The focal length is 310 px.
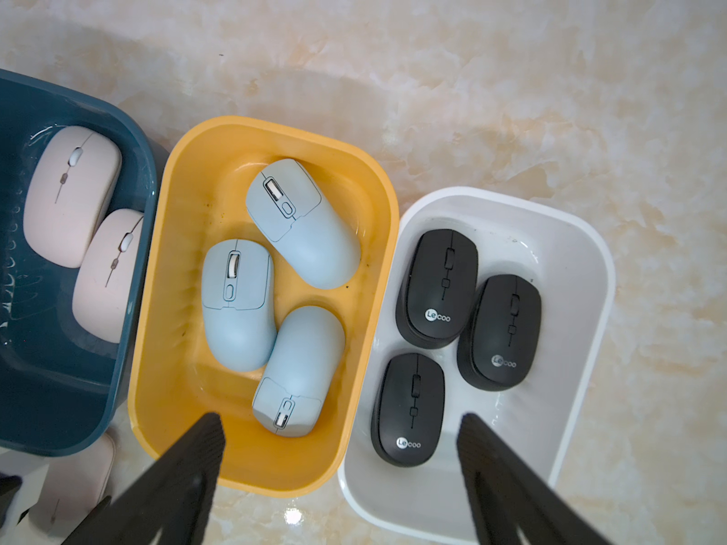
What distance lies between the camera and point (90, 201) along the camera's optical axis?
219mm

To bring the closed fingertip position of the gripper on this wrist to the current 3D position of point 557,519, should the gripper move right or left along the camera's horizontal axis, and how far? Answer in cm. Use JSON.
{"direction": "right", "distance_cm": 4.7}

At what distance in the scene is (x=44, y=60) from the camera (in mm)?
233

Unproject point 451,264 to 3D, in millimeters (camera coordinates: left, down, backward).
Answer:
(-71, -7, -255)

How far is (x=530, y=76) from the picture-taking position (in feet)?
0.886

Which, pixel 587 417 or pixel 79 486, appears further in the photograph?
pixel 587 417

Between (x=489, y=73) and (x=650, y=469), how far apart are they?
1.267 ft

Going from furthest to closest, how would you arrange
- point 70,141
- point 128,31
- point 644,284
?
point 644,284
point 128,31
point 70,141

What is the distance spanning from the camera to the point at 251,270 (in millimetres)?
239

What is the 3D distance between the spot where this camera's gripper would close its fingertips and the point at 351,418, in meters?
0.132

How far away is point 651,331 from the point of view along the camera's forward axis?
0.308 meters

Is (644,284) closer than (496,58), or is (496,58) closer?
(496,58)

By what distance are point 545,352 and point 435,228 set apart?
0.134 meters

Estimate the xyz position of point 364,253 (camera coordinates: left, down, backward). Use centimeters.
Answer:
(0.0, -1.6, -26.8)

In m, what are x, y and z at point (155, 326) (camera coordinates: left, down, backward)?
(0.154, 0.037, -0.215)

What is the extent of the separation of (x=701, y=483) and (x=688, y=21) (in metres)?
0.402

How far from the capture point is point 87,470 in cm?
25.4

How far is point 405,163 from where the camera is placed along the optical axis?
10.61 inches

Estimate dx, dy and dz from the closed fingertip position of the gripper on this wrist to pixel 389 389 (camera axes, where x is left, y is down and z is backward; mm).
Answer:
(-27, 46, -172)

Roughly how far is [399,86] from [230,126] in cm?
14.8

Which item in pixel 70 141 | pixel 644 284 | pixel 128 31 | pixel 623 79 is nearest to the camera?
pixel 70 141

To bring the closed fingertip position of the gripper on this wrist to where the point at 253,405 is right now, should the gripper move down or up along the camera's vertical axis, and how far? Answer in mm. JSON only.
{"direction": "down", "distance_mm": 58}

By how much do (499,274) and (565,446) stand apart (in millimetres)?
127

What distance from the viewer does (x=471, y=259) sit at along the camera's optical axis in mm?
262

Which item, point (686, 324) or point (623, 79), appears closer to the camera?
point (623, 79)

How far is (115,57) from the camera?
0.238 m

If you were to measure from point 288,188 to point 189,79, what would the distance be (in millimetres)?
130
